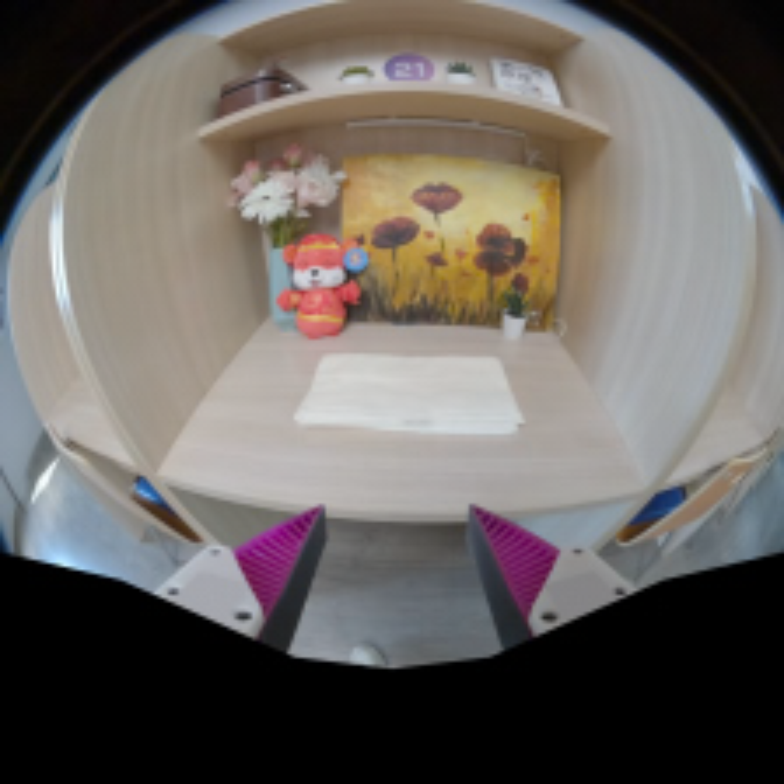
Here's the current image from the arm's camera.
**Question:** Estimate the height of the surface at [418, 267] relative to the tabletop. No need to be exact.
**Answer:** 5 inches

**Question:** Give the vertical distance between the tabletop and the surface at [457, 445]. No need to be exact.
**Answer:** 0 inches

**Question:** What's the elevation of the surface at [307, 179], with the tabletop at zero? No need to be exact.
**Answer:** 14 inches

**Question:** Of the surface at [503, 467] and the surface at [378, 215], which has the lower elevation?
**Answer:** the surface at [503, 467]

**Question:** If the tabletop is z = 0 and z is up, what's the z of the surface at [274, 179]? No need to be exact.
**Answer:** 14 inches

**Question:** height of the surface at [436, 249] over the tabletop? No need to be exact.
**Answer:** 7 inches

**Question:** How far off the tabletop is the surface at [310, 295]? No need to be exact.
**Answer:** 4 inches

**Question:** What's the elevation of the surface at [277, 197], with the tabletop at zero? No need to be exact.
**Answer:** 12 inches

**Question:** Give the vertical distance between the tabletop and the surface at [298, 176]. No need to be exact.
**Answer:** 14 inches

